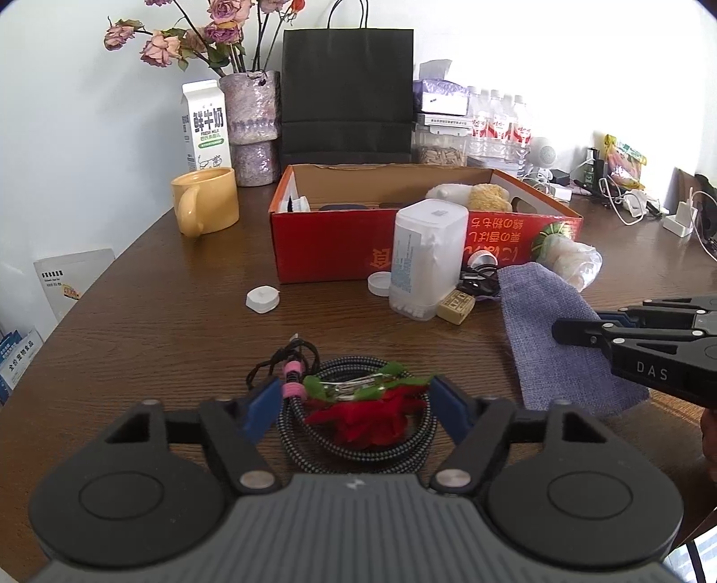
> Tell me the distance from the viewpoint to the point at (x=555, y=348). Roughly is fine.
Approx. 20 cm.
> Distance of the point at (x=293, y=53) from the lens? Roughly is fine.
Approx. 50 cm.
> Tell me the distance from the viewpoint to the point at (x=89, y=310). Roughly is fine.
Approx. 27 cm.
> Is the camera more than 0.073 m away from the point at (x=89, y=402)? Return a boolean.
True
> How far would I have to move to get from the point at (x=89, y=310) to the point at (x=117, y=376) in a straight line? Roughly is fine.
Approx. 13 cm.
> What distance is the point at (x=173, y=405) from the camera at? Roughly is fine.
Approx. 19 cm.
